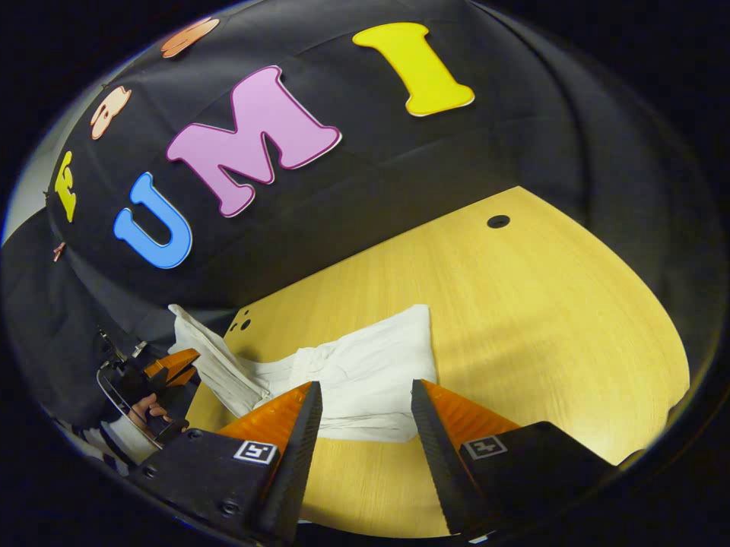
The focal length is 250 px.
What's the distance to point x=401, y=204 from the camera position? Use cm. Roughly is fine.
roughly 66 centimetres
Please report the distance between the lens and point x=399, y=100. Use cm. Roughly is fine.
roughly 44 centimetres
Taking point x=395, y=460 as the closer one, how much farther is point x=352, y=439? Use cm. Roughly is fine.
roughly 5 centimetres
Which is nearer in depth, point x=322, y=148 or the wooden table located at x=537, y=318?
the wooden table located at x=537, y=318
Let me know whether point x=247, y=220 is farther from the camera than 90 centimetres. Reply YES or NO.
NO
